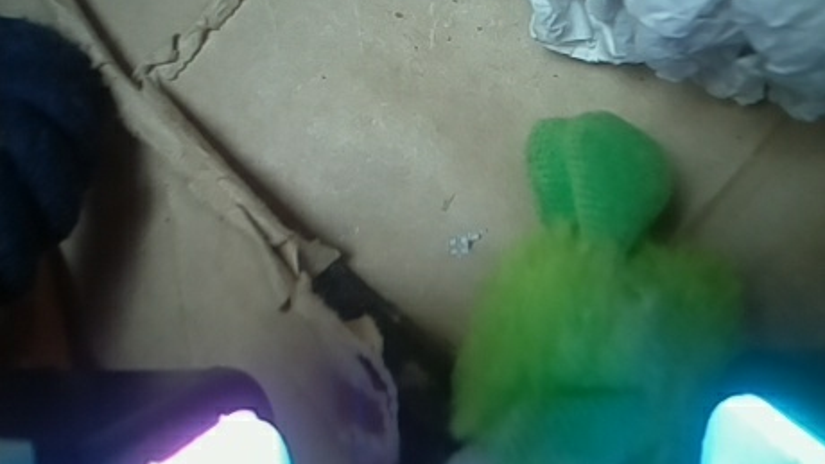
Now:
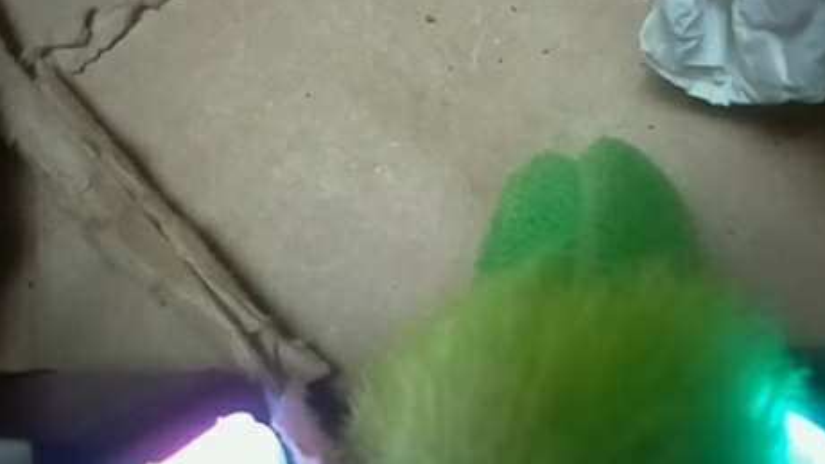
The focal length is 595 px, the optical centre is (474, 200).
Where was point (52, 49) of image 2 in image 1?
[155, 65]
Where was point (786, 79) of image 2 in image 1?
[614, 52]
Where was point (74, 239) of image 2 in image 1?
[188, 198]
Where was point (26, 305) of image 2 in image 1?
[160, 245]
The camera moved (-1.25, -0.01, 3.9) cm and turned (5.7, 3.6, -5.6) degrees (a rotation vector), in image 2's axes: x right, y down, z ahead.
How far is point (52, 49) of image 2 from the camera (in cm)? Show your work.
Same point in image 1: (155, 65)
Lens distortion: too large to triangulate
Depth ≈ 8.1 cm
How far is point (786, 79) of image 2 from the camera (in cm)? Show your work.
Same point in image 1: (614, 52)
Lens distortion: small
Without the rotation = (614, 52) rotated by (-5.7, -3.6, 5.6) degrees = (583, 127)
Shift in x = 583 − 786 = -203 px
Pixels from centre = 583 − 474 = 109 px
Depth = (focal length × move right − pixels from centre × move ahead) ÷ shift = (595 × (-1.25) − 109 × 3.9) ÷ (-203) = (-743.75 − 425.1) ÷ (-203) = -1168.85 ÷ (-203) = 5.8 cm
